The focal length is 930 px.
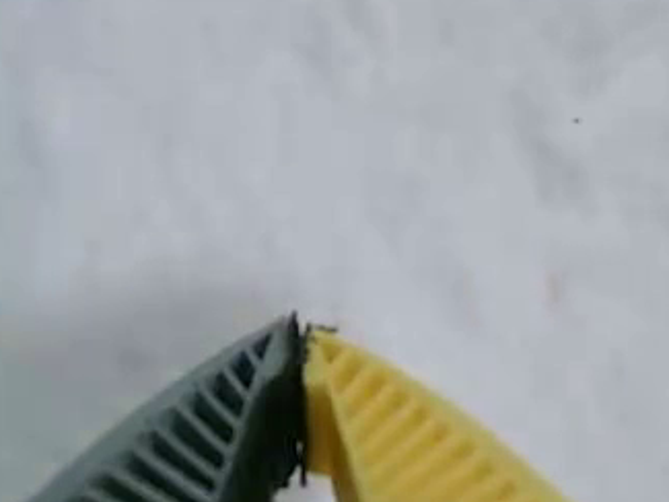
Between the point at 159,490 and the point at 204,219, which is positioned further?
the point at 204,219

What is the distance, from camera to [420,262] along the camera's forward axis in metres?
0.139

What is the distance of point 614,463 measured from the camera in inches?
5.28

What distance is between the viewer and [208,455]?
0.103 m

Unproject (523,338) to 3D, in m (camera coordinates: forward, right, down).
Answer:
(0.137, 0.028, 0.013)

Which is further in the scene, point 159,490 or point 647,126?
point 647,126

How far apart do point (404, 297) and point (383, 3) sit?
0.046m

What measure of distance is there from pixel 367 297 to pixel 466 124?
30 millimetres

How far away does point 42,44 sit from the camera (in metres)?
0.147

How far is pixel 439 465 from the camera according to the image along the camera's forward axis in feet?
0.332

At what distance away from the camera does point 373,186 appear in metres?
0.140

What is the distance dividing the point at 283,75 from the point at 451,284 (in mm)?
42

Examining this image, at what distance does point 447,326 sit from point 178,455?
5.1 cm

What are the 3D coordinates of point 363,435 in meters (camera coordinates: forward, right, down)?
(0.107, 0.003, 0.021)

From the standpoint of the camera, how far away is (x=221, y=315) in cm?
14.1

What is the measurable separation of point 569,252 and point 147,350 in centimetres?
6.5

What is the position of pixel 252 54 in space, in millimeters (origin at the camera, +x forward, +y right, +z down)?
(144, -13, -31)

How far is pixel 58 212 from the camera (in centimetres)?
14.5

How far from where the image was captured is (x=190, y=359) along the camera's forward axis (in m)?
0.141
